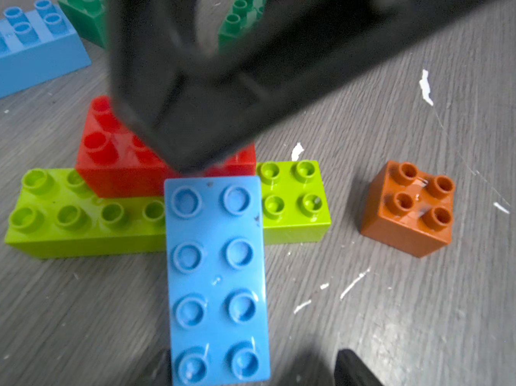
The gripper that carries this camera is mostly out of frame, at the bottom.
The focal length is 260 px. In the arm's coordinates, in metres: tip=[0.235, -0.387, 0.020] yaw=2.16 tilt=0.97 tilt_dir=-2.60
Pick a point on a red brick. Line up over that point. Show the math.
Red brick: at (114, 158)
Going straight down, the gripper lands at: (251, 365)
Gap right in the image: about -0.049 m
Gap up in the image: about 0.058 m
Image right, in the arm's axes = (cos(yaw), sin(yaw)) = (cos(2.16), sin(2.16)) = (-0.556, 0.831)
Image up, in the arm's axes = (-sin(yaw), cos(yaw)) = (-0.831, -0.556)
Move = gap right * image right + gap up * image up = -0.049 * (-0.556, 0.831) + 0.058 * (-0.831, -0.556) = (-0.021, -0.073) m
Goal = tip + move = (0.235, -0.387) + (-0.021, -0.073) = (0.214, -0.460) m
Distance to move = sqrt((-0.021)^2 + (-0.073)^2) = 0.076 m
Lined up to begin with (within 0.02 m)? 0.076 >= 0.02, so no
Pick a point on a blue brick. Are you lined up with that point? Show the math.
Blue brick: at (217, 281)
Going straight down, the gripper lands at: (251, 365)
Gap right in the image: about -0.012 m
Gap up in the image: about 0.021 m
Image right, in the arm's axes = (cos(yaw), sin(yaw)) = (cos(2.16), sin(2.16)) = (-0.556, 0.831)
Image up, in the arm's axes = (-sin(yaw), cos(yaw)) = (-0.831, -0.556)
Move = gap right * image right + gap up * image up = -0.012 * (-0.556, 0.831) + 0.021 * (-0.831, -0.556) = (-0.011, -0.022) m
Goal = tip + move = (0.235, -0.387) + (-0.011, -0.022) = (0.224, -0.409) m
Distance to move = sqrt((-0.011)^2 + (-0.022)^2) = 0.025 m
Lined up (within 0.02 m)? 0.025 >= 0.02, so no
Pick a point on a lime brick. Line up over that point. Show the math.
Lime brick: at (82, 222)
Going straight down, the gripper lands at: (251, 365)
Gap right in the image: about -0.064 m
Gap up in the image: about 0.044 m
Image right, in the arm's axes = (cos(yaw), sin(yaw)) = (cos(2.16), sin(2.16)) = (-0.556, 0.831)
Image up, in the arm's axes = (-sin(yaw), cos(yaw)) = (-0.831, -0.556)
Move = gap right * image right + gap up * image up = -0.064 * (-0.556, 0.831) + 0.044 * (-0.831, -0.556) = (-0.001, -0.078) m
Goal = tip + move = (0.235, -0.387) + (-0.001, -0.078) = (0.234, -0.465) m
Distance to move = sqrt((-0.001)^2 + (-0.078)^2) = 0.078 m
Lined up to begin with (within 0.02 m)? 0.078 >= 0.02, so no
